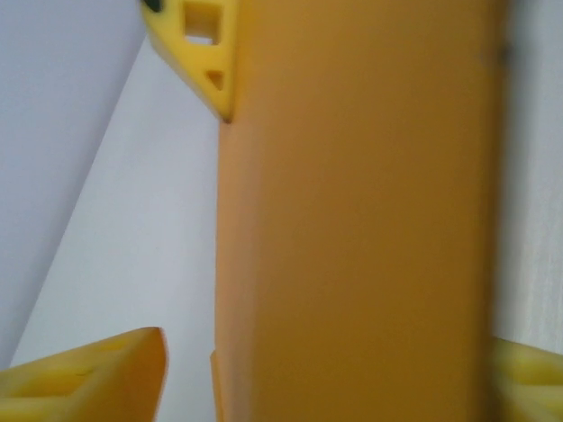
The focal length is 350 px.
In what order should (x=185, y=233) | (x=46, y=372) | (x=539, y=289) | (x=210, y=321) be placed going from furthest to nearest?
1. (x=185, y=233)
2. (x=210, y=321)
3. (x=539, y=289)
4. (x=46, y=372)

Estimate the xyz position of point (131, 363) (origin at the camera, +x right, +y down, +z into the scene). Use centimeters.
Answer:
(-3.4, 3.5, 7.9)

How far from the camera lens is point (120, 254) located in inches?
14.27

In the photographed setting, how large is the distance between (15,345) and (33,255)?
113 millimetres

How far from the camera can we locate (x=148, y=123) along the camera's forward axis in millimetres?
424

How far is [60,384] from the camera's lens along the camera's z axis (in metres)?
0.072

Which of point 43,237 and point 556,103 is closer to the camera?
point 556,103

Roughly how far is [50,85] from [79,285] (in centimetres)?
31.1

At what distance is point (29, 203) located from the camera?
1.671 ft

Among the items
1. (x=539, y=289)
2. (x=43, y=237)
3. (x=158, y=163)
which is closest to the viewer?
(x=539, y=289)

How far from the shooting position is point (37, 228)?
1.579 ft

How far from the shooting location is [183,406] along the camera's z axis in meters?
0.261

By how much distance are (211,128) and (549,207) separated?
28.6 centimetres

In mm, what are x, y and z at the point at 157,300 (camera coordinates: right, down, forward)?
(-111, 80, 313)

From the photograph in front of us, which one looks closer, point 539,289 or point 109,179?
point 539,289

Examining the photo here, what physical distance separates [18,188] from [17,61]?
0.567 ft

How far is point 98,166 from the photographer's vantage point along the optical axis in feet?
1.477

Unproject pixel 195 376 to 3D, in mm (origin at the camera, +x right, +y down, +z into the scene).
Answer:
(-65, 125, 264)

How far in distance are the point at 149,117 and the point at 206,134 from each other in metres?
0.114

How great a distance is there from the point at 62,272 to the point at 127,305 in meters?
0.136

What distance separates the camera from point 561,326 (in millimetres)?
169

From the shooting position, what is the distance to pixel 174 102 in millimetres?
411

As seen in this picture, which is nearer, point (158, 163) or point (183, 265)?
point (183, 265)
